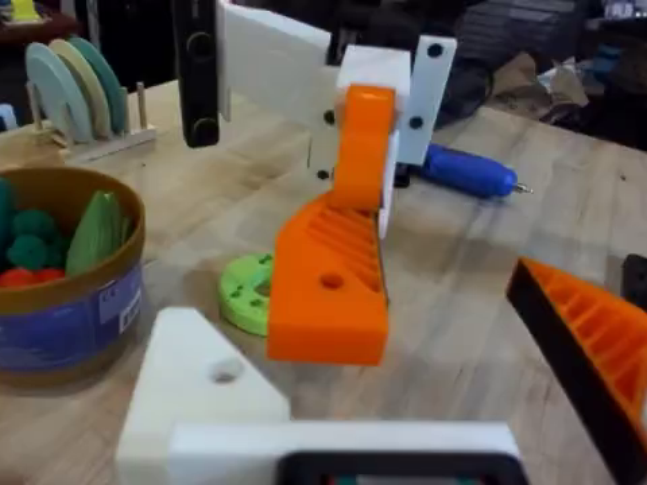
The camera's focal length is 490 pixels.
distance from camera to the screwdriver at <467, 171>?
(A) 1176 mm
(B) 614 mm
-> (B)
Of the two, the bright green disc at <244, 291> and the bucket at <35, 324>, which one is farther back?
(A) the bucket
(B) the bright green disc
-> (B)
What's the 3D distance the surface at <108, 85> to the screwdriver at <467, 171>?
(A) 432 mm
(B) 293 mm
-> (A)
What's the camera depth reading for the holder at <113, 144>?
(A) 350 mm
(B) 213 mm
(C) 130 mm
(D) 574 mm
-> (D)
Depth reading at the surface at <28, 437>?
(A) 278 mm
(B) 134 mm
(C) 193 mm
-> (A)
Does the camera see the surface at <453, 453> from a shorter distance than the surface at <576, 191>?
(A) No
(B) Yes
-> (B)
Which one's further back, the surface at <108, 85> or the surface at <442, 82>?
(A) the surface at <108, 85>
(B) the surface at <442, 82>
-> (A)
